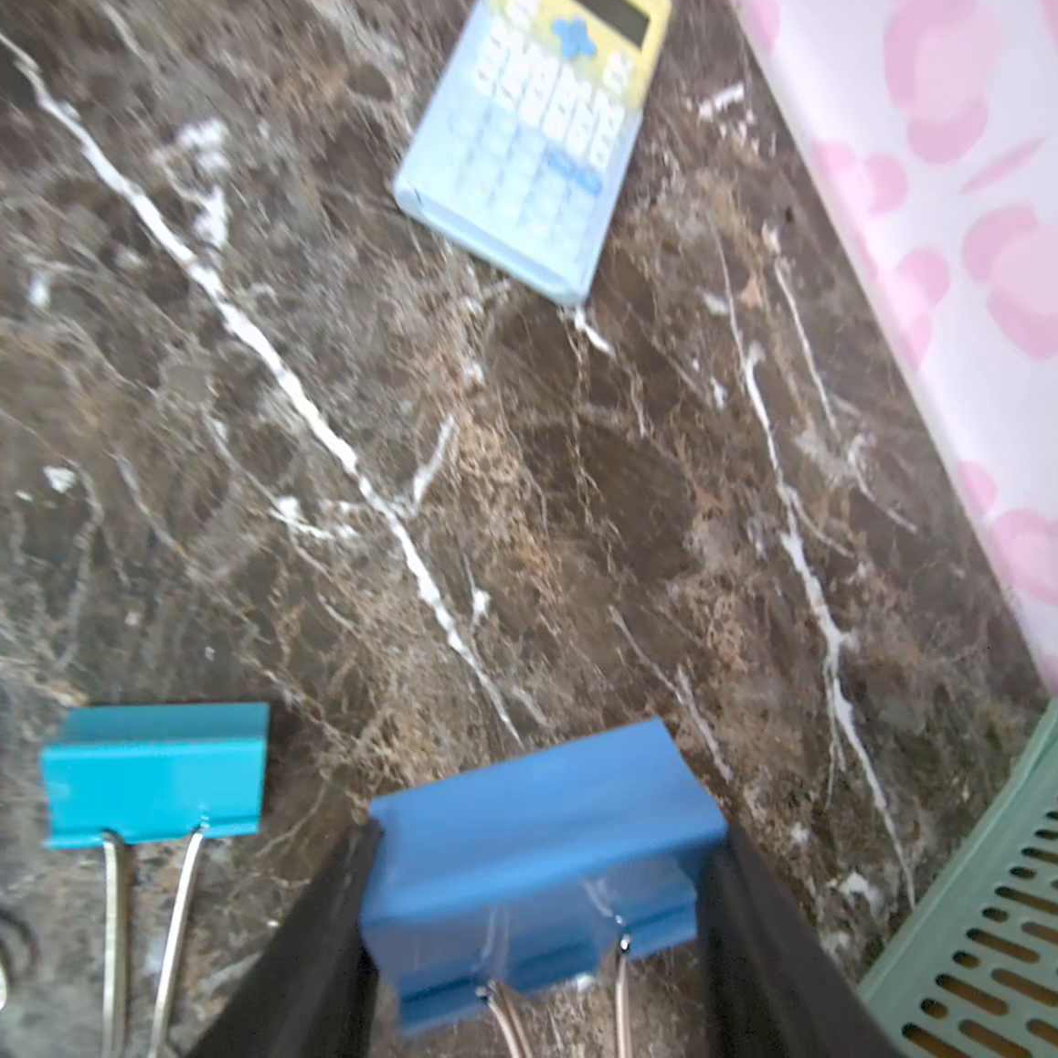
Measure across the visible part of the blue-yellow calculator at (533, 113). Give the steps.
True size ≈ 8.4 cm
Edges: (438, 83), (633, 145)
Apparent size = √((633 - 438)² + (145 - 83)²) = 205 px
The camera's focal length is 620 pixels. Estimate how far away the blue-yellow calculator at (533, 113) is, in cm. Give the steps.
Distance from the camera = focal length · true size / apparent size = 620 · 8.4 / 205 = 25.4 cm
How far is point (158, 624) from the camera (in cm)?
18.3
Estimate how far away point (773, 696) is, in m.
0.26
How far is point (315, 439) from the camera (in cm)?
21.0
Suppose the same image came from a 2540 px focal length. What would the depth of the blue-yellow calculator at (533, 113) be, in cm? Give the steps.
Distance from the camera = focal length · true size / apparent size = 2540 · 8.4 / 205 = 104.1 cm
